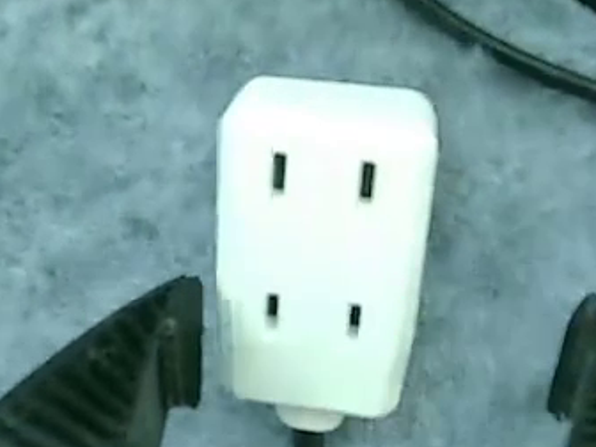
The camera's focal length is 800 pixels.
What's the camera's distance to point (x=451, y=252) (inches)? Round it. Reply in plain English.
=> In camera coordinates, point (x=451, y=252) has a depth of 5 in.
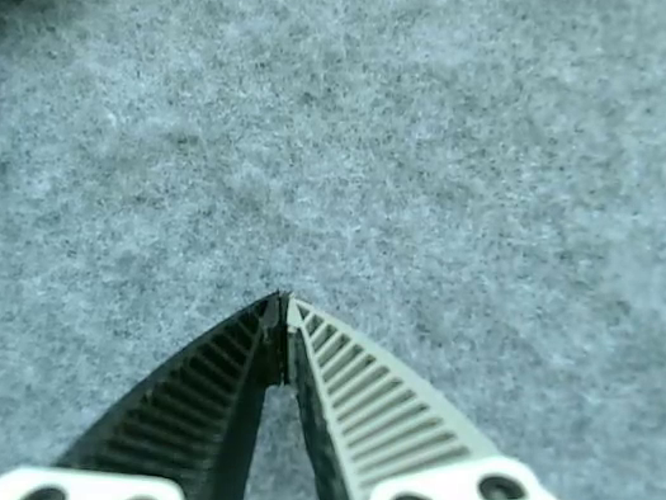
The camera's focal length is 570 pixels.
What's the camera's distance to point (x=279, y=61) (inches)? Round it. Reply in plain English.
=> In camera coordinates, point (x=279, y=61) has a depth of 5 in.
